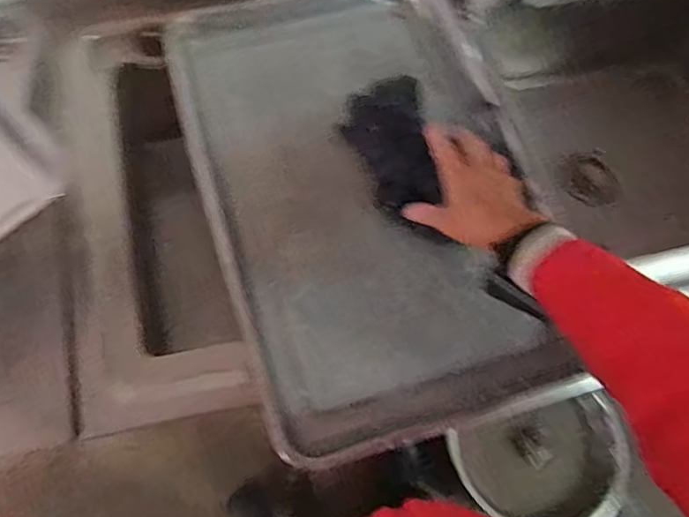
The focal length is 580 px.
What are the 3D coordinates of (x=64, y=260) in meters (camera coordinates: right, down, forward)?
(-0.327, 0.003, 0.640)

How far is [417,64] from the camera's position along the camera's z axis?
0.791 meters

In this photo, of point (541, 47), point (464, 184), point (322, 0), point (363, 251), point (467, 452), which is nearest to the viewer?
point (464, 184)

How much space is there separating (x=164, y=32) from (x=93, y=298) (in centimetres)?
35.7

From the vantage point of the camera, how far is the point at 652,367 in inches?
18.00

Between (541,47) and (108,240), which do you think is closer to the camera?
(108,240)

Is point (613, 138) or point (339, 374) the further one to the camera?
point (613, 138)

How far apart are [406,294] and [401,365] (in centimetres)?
8.1

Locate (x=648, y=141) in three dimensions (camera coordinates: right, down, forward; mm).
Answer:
(578, -233, 1202)

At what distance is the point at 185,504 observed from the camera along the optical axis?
1.340 m

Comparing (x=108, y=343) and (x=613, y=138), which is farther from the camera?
(x=613, y=138)

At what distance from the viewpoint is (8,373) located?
63.8 cm

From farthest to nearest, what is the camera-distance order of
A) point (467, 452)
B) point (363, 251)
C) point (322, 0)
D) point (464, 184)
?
point (467, 452), point (322, 0), point (363, 251), point (464, 184)

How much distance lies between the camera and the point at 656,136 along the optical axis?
1.187m

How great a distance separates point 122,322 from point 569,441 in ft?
3.518

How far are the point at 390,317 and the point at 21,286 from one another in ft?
1.395

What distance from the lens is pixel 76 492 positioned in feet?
4.102

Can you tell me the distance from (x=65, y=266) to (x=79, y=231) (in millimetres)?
44

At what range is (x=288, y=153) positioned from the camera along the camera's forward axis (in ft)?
2.356

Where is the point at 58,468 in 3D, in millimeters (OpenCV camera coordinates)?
(-622, 454, 1234)

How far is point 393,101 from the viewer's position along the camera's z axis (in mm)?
761

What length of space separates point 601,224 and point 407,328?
85.5 centimetres

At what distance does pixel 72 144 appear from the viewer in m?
0.691
